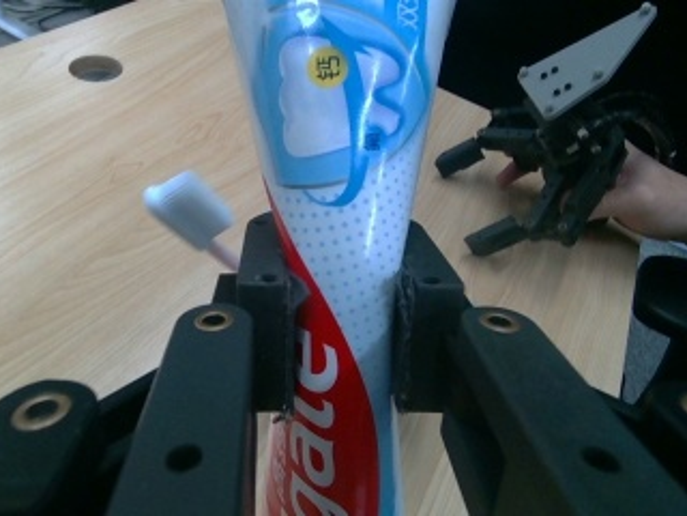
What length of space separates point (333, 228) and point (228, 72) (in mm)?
451

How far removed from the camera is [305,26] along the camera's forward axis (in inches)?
2.86

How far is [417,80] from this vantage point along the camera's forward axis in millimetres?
80

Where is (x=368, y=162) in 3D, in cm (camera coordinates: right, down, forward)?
(0.4, -1.6, 8.1)

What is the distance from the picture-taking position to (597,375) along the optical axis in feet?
1.100

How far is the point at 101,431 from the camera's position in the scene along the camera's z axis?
0.061 metres

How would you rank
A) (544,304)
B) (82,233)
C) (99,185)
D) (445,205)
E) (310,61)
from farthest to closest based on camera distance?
(445,205) > (544,304) > (99,185) > (82,233) > (310,61)

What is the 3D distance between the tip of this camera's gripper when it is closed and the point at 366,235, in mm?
26

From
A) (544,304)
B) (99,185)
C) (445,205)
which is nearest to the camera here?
(99,185)

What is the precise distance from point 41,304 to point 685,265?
20.36 inches

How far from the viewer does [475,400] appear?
0.074 metres

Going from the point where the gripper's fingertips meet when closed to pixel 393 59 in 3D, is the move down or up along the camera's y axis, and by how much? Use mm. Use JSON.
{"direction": "up", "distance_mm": 28}

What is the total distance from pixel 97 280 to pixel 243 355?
0.262m

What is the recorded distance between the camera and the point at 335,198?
0.082m

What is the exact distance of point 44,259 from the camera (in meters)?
0.285

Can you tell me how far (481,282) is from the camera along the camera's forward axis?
1.199ft

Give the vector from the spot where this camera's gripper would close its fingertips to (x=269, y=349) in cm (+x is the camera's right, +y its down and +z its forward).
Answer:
(-0.8, 2.1, -2.7)

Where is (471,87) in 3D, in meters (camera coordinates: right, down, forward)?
(0.165, -0.222, 0.623)

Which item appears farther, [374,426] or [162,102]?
[162,102]

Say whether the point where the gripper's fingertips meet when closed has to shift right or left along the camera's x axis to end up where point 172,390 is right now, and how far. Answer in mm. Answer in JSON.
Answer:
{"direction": "left", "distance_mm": 17}

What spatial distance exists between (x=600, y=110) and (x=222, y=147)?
0.931 ft

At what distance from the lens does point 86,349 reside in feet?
0.839

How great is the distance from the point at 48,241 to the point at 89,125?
13.1cm

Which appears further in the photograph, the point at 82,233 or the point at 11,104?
the point at 11,104

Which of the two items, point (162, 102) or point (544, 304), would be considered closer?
point (544, 304)

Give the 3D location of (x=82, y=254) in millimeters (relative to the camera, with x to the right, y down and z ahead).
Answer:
(-174, -2, 295)

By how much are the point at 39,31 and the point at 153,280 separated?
1.674 metres
